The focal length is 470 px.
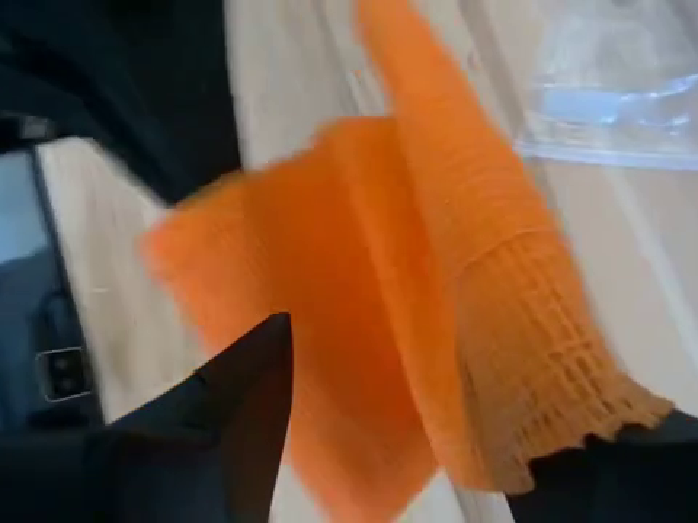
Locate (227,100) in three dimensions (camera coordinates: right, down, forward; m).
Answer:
(-0.033, -0.043, 0.125)

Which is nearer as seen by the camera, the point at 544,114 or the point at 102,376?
the point at 544,114

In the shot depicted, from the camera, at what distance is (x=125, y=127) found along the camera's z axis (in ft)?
0.409

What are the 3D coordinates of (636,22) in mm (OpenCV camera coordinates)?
(187, -156, 309)

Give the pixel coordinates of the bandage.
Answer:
(425, 291)

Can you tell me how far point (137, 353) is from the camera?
419 millimetres

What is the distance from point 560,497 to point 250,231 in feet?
0.293

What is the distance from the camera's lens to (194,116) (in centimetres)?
12.1

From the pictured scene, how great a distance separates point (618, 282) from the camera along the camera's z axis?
306 millimetres

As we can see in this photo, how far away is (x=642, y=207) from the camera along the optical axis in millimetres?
304

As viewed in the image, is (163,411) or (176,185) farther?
(176,185)

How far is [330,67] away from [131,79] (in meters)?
0.283

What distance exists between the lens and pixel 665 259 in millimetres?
299

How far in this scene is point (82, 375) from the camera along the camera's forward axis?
0.401 m

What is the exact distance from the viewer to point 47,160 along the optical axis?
18.15 inches

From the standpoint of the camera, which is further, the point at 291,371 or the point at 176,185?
the point at 176,185

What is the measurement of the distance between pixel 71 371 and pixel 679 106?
49.1 cm

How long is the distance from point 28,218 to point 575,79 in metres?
1.577
